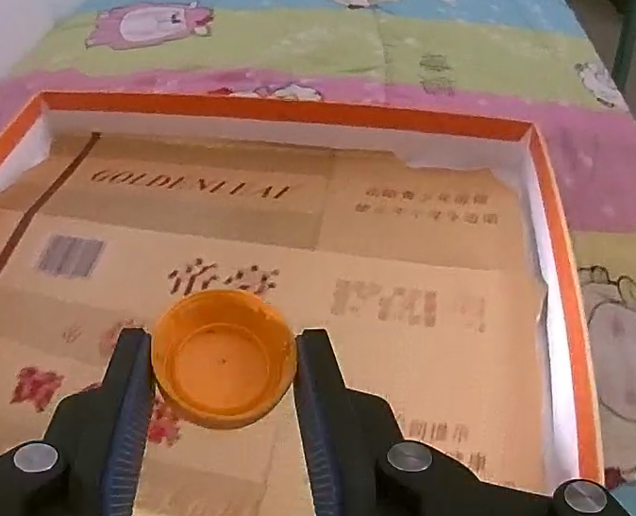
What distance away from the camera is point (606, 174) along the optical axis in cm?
32.2

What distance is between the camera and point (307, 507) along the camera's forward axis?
0.632 feet

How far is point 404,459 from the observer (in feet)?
0.26

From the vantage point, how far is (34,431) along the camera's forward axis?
0.20 m

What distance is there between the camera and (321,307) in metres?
0.25

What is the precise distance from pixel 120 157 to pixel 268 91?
113 mm

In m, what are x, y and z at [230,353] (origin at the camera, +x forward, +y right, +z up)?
(0.123, -0.018, -0.021)

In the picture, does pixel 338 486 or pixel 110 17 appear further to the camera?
pixel 110 17

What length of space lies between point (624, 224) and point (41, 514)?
1.019 feet

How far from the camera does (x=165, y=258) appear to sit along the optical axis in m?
0.27

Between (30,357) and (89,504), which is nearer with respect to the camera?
(89,504)

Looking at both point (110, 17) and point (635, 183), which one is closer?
point (635, 183)

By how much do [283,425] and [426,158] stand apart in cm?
17.5

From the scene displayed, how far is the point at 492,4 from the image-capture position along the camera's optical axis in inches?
19.57

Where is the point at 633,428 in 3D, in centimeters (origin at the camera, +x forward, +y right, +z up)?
(21.0, 13.3, -7.3)

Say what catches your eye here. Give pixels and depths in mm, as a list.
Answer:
- orange cap (222, 368): 121 mm

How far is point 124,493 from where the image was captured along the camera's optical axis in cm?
7.9

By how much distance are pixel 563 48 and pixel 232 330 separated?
432mm
